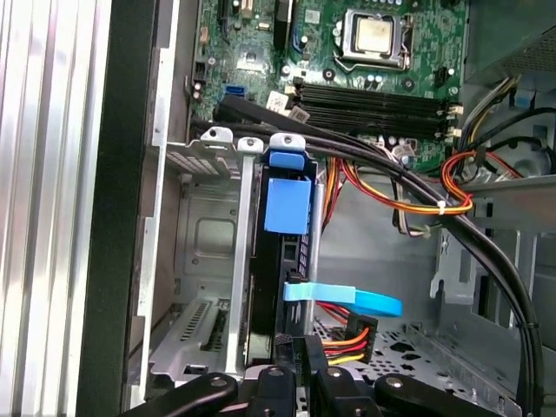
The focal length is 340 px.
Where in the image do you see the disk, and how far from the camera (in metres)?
(265,287), 0.171 metres

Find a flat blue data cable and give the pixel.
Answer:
(347, 300)

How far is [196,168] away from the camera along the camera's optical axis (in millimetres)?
262

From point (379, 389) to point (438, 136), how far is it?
26.8 centimetres

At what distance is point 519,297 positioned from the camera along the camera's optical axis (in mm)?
204

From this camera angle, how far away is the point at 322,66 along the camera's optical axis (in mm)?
309

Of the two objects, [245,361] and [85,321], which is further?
[245,361]

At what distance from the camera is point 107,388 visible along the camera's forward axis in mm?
145

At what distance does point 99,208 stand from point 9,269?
0.786 ft

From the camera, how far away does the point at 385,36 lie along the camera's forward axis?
1.015ft

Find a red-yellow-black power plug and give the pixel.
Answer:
(347, 334)

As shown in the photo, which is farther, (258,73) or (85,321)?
(258,73)

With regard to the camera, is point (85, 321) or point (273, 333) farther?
point (273, 333)

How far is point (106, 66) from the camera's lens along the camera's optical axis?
0.144 meters

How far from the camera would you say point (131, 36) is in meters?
0.145

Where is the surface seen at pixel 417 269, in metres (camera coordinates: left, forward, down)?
(-0.135, 0.333, 0.055)

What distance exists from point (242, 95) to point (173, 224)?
4.98 inches

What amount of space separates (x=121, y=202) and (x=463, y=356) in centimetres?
27.9

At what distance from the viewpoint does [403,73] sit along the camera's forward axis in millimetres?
315

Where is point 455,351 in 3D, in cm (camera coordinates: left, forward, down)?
(-14.8, 28.4, 11.6)
